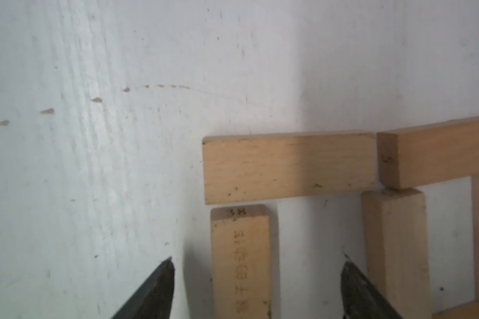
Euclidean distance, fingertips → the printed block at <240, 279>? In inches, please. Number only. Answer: 0.3
